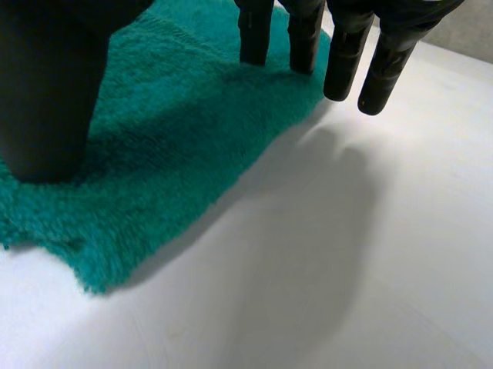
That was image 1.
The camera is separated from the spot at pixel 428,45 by 0.504 metres.
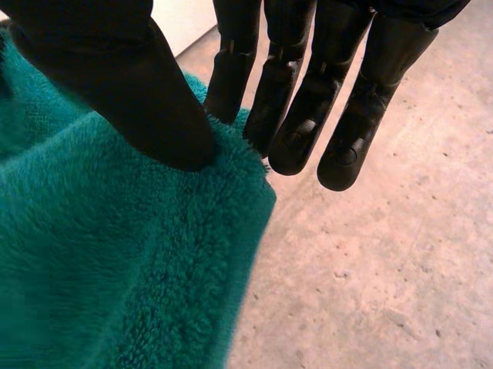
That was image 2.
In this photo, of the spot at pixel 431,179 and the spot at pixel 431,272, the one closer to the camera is the spot at pixel 431,272.
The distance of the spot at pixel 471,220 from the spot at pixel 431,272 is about 0.153 metres.
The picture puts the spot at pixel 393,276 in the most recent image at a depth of 0.594 metres.
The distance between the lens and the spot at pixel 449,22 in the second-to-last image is 0.491 metres.
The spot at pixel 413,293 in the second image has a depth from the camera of 0.576 metres.
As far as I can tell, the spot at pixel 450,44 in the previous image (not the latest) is 0.502 metres from the camera.
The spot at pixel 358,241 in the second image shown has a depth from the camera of 0.633 metres.
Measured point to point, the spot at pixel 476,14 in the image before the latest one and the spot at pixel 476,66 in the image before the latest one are 0.085 metres apart.
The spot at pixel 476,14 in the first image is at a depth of 0.465 metres.
